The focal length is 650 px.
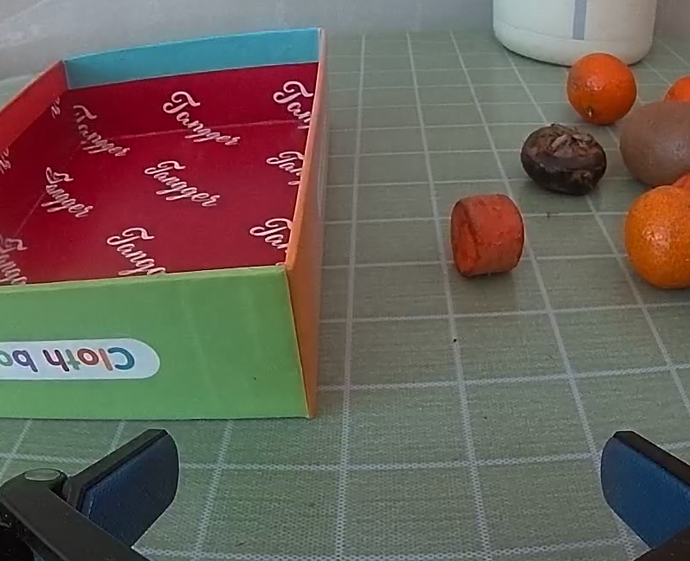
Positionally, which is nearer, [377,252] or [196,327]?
[196,327]

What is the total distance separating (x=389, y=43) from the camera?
0.503m

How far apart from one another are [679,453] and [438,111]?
0.270m

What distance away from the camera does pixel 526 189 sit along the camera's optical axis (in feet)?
0.987

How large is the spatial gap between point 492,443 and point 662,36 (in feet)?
1.557

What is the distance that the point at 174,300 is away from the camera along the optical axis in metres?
0.166

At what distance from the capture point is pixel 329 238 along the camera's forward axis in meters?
0.279

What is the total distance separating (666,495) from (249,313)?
0.112 m

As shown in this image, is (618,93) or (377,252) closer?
(377,252)

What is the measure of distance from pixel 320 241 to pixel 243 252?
0.112 feet

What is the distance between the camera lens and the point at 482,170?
0.319 metres

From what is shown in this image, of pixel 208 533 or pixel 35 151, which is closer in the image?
pixel 208 533

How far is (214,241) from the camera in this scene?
0.282 metres

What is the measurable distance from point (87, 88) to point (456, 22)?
326 mm

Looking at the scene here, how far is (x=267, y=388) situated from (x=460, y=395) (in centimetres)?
6.0

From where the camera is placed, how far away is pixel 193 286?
16.4 centimetres

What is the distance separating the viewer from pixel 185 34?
22.12 inches

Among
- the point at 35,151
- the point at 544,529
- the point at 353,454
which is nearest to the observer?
the point at 544,529

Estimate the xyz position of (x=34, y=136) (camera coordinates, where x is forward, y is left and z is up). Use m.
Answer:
(0.330, 0.177, 0.081)

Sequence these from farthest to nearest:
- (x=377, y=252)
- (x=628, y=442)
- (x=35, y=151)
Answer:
(x=35, y=151)
(x=377, y=252)
(x=628, y=442)

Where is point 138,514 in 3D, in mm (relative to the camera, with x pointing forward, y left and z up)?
(110, 39, -43)

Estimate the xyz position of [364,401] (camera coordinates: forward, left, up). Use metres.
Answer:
(0.201, -0.006, -0.038)

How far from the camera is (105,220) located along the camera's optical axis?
0.304 m
